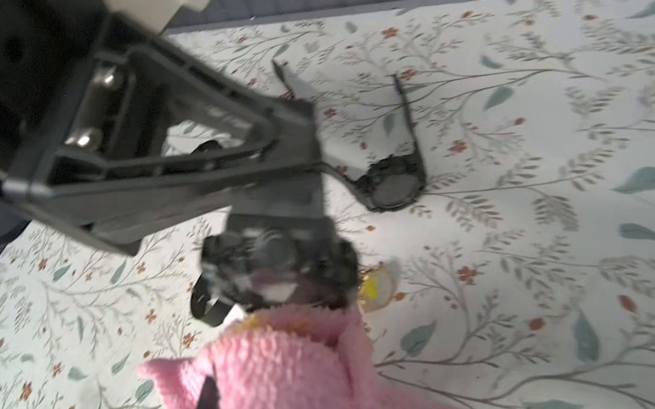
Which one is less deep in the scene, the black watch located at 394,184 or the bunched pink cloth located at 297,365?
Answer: The nearer one is the bunched pink cloth.
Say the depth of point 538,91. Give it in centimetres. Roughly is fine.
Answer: Looks like 38 cm.
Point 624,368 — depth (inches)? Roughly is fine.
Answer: The depth is 11 in.
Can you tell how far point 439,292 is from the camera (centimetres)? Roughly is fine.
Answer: Depth: 31 cm.
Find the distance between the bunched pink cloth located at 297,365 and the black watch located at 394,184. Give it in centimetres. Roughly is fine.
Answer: About 26 cm.
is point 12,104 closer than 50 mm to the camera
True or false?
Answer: false
